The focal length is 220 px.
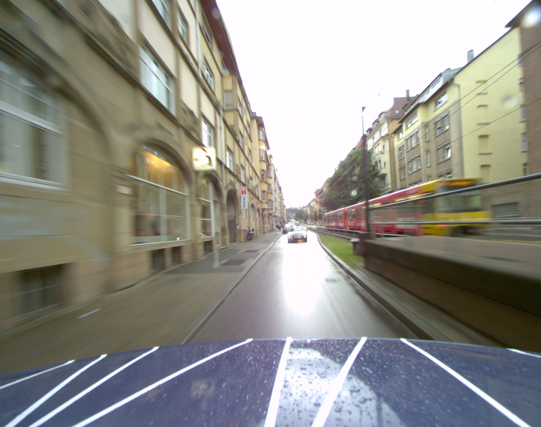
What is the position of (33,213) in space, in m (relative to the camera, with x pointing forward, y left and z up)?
(4.07, 3.91, -0.02)

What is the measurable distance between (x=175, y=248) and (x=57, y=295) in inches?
156

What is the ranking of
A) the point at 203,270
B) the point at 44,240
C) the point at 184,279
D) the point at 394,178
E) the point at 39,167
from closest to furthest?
the point at 44,240 < the point at 39,167 < the point at 184,279 < the point at 203,270 < the point at 394,178

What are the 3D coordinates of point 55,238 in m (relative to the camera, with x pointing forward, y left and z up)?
(4.39, 3.87, -0.47)

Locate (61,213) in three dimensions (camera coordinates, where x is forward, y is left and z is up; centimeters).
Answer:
(453, 387, -2)

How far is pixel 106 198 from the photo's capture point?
5475 millimetres

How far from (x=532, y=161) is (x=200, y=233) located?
24273 millimetres

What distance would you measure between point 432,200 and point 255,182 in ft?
68.0

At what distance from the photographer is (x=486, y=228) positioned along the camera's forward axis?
9.16m

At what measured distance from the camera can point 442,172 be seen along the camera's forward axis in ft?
83.9

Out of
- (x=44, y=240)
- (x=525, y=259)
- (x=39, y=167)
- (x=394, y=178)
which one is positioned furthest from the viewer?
(x=394, y=178)

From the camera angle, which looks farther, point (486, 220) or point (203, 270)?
point (486, 220)

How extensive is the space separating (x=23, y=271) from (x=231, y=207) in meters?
15.3

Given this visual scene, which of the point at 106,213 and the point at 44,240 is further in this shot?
the point at 106,213

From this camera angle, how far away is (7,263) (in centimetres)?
367

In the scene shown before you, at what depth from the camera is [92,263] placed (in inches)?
200

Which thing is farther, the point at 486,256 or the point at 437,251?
the point at 437,251

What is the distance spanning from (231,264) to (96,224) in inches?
196

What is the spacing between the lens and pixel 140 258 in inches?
258

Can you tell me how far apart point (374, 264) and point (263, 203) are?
2911 cm

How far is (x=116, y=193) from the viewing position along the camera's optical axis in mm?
5644

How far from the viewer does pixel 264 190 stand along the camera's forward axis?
34749 mm

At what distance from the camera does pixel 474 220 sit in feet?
30.3
